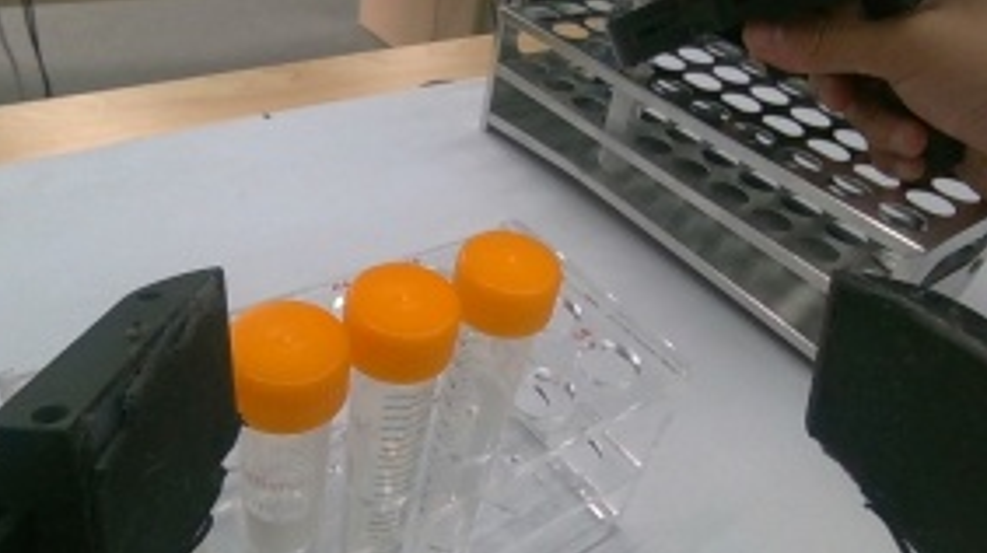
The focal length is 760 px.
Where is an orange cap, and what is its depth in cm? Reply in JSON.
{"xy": [292, 358], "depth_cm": 12.1}
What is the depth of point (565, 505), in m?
0.25
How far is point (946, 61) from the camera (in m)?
0.26
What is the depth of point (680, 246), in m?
0.36
